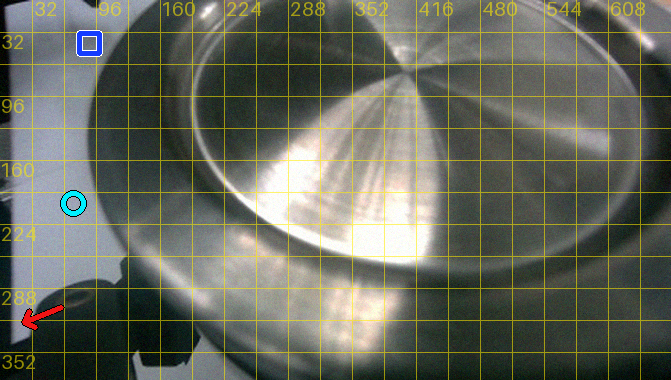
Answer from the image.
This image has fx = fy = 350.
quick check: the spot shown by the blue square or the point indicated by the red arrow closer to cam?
the point indicated by the red arrow
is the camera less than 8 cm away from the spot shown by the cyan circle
no
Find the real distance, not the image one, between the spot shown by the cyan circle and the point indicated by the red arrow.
6.6 cm
